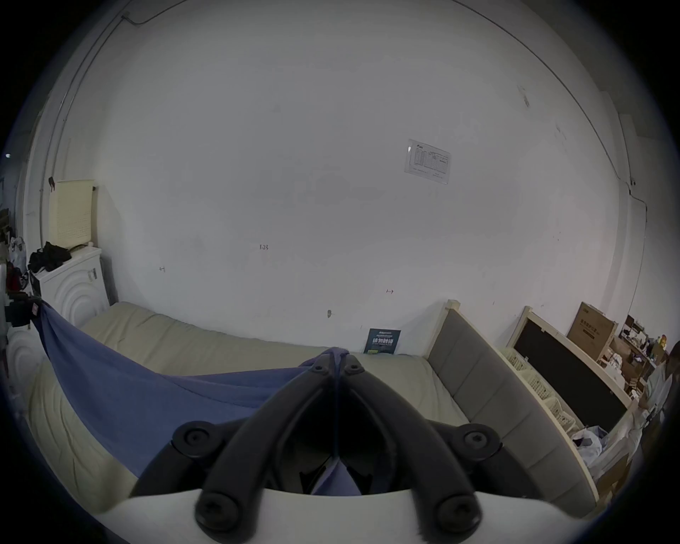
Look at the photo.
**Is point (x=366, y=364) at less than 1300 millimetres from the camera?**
Yep.

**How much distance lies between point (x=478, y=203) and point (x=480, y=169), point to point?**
18.0 centimetres.

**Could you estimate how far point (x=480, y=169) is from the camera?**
77.0 centimetres.

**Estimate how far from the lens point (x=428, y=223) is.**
85.7 centimetres.

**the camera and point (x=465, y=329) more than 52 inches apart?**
Nope.

